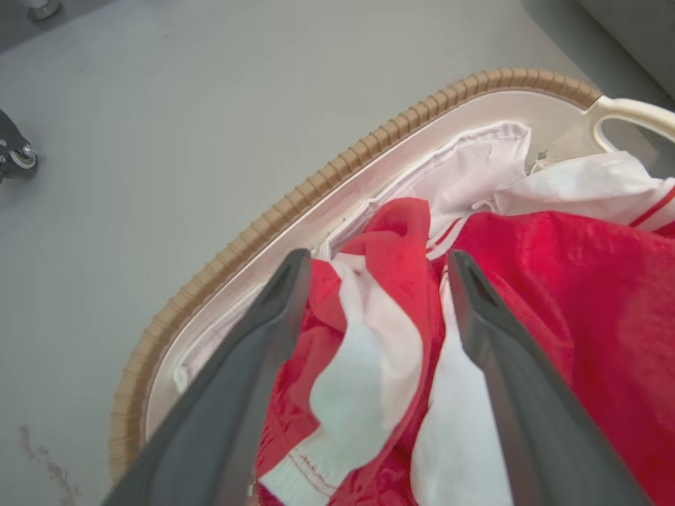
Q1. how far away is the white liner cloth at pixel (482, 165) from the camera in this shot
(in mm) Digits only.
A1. 218

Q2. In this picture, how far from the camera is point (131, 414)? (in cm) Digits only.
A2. 13.8

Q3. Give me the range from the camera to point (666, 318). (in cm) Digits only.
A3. 14.4

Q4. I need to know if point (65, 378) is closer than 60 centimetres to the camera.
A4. yes

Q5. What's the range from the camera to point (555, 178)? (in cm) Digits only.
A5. 18.7

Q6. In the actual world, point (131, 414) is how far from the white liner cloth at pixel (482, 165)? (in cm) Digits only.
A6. 22.7

